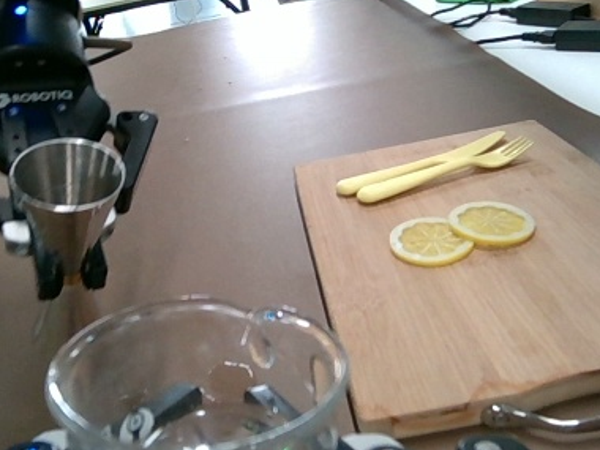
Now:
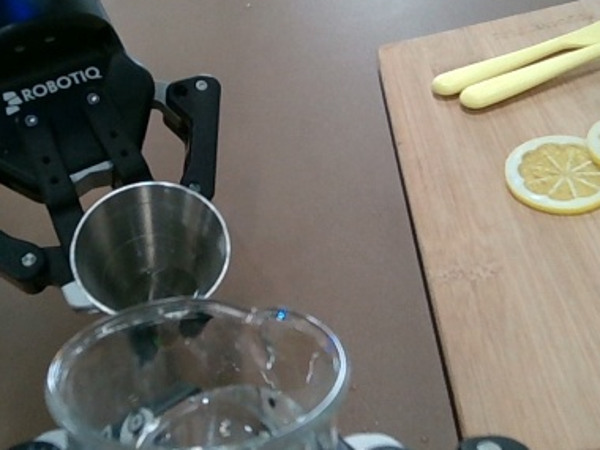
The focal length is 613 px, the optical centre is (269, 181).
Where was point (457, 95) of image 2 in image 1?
[354, 194]
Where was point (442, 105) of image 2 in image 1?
[344, 201]
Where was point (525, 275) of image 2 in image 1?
[402, 304]
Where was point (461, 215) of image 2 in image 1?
[356, 270]
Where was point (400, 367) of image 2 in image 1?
hidden
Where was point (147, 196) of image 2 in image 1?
moved
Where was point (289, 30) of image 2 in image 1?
[221, 157]
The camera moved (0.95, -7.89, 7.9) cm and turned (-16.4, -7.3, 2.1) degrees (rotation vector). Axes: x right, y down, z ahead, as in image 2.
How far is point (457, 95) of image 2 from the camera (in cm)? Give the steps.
Match in image 1: (354, 194)
Lens distortion: small
Without the rotation = (354, 194) rotated by (16.4, 7.3, -2.1) degrees = (438, 7)
Disparity in y = 7 - 95 = -88 px
Pixels from centre = 7 - 181 = -174 px
Depth = (focal length × move down - pixels from centre × move ahead) / disparity = (613 × (-7.89) - (-174) × 7.9) / (-88) = (-4836.57 - (-1374.6)) / (-88) = -3461.97 / (-88) = 39.3 cm
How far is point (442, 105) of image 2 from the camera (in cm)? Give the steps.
Match in image 1: (344, 201)
Lens distortion: small
Without the rotation = (344, 201) rotated by (16.4, 7.3, -2.1) degrees = (427, 16)
Disparity in y = 16 - 105 = -89 px
Pixels from centre = 16 - 181 = -165 px
Depth = (focal length × move down - pixels from centre × move ahead) / disparity = (613 × (-7.89) - (-165) × 7.9) / (-89) = (-4836.57 - (-1303.5)) / (-89) = -3533.07 / (-89) = 39.7 cm
